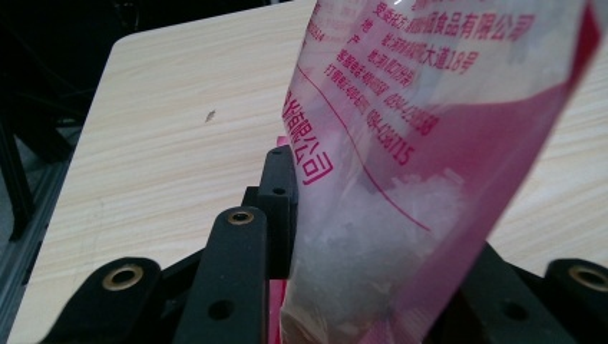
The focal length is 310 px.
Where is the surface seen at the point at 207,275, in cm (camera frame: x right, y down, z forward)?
(-1.8, 1.9, 5.7)

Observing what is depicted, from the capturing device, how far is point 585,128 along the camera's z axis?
0.682ft

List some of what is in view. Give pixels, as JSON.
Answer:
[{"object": "pouch", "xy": [432, 144]}]

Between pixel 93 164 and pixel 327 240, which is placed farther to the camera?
pixel 93 164

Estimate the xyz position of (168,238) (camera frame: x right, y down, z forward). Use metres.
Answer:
(-0.079, 0.039, 0.181)

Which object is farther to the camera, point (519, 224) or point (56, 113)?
point (56, 113)

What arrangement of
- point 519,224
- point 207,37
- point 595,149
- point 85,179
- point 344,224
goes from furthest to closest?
point 207,37
point 85,179
point 595,149
point 519,224
point 344,224

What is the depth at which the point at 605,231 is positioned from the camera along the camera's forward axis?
0.159m

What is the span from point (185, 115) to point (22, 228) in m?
1.142

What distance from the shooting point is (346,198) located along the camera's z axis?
7.0cm

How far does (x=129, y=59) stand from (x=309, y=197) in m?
0.349

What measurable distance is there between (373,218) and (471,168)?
2.0 cm

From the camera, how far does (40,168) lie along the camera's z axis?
1.184 metres

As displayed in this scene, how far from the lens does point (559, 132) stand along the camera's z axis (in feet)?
0.681

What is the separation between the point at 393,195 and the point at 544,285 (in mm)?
35

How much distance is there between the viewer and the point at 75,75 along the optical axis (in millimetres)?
1165

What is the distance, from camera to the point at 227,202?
0.195m

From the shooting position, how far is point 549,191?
17.8 cm
